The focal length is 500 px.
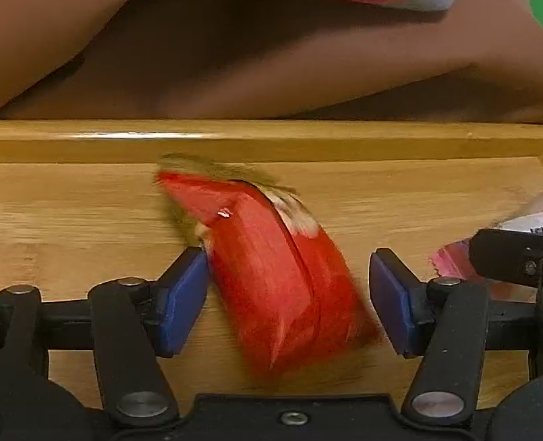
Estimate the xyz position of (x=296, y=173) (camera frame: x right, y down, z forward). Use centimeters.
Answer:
(1.1, -2.1, 22.3)

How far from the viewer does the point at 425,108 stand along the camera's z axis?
9.13 inches

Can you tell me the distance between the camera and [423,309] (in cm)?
10.6

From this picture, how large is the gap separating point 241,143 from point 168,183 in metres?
0.055

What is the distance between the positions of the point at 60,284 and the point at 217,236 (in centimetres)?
6.8

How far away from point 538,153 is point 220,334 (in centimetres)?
20.3

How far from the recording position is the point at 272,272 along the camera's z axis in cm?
14.5

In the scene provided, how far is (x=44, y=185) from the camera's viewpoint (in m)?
0.198

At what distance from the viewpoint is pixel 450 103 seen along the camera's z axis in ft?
0.757

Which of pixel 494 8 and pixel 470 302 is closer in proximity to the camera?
pixel 470 302

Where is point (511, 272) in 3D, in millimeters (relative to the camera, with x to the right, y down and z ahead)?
(83, 21, 162)

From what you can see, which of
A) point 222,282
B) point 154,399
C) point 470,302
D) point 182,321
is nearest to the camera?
point 154,399

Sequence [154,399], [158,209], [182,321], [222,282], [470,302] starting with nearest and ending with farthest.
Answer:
[154,399]
[470,302]
[182,321]
[222,282]
[158,209]

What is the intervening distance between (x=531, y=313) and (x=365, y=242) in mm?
115

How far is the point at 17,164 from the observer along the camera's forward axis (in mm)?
200

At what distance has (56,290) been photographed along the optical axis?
0.173 metres

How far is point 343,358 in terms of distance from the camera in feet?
0.577

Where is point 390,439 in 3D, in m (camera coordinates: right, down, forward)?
(0.014, 0.028, 0.058)

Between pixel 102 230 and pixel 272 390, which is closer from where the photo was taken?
pixel 272 390

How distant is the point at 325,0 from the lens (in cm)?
19.0

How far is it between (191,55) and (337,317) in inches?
4.78

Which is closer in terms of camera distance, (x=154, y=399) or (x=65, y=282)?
(x=154, y=399)

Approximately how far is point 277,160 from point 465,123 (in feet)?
0.331
